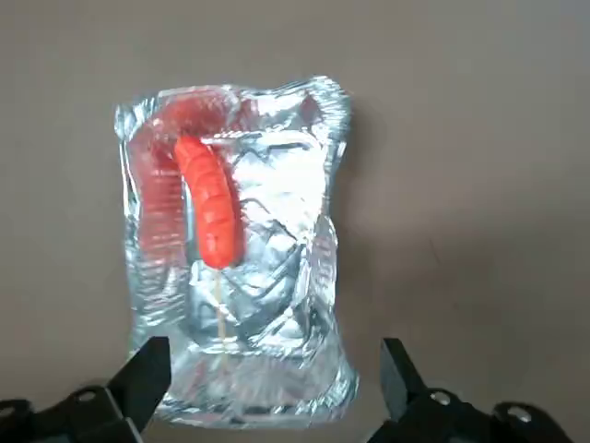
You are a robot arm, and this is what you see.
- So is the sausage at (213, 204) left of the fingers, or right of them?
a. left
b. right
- a
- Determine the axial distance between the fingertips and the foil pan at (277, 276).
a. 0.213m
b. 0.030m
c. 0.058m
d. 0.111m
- d
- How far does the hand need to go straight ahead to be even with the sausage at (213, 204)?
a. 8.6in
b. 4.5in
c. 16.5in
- b
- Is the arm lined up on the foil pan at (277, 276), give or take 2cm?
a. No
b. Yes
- b
